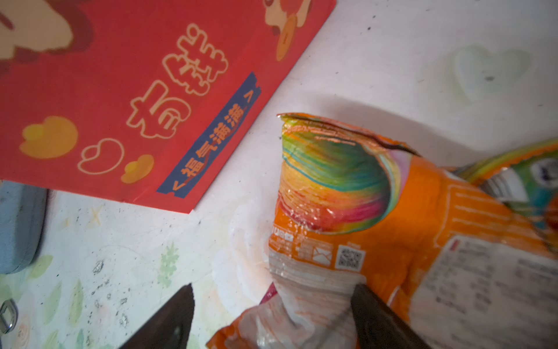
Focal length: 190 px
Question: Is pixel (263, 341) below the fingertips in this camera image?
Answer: yes

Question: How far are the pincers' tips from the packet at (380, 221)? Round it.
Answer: 6 centimetres

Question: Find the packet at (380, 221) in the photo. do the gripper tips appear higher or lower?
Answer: lower

